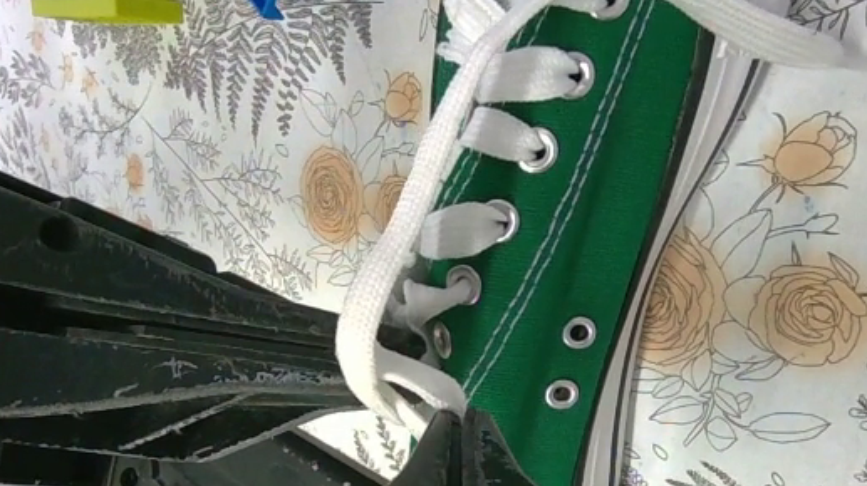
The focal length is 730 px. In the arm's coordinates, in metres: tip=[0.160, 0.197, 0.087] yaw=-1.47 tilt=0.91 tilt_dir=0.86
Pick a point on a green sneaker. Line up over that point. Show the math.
Green sneaker: at (572, 161)
Going straight down, the gripper lands at: (603, 366)
Gap right in the image ≈ 0.001 m
Gap up in the image ≈ 0.051 m
Image right, in the arm's axes = (cos(yaw), sin(yaw)) = (cos(-1.47), sin(-1.47)) = (0.101, -0.995)
Image up, in the arm's axes = (-sin(yaw), cos(yaw)) = (0.995, 0.101)
Move = gap right * image right + gap up * image up = 0.001 * (0.101, -0.995) + 0.051 * (0.995, 0.101) = (0.051, 0.004) m
Target = tip + move = (0.160, 0.197) + (0.051, 0.004) = (0.211, 0.201) m
Distance to move = sqrt(0.051^2 + 0.004^2) = 0.051 m
Lined up before the move (within 0.02 m)? 0.051 >= 0.02, so no
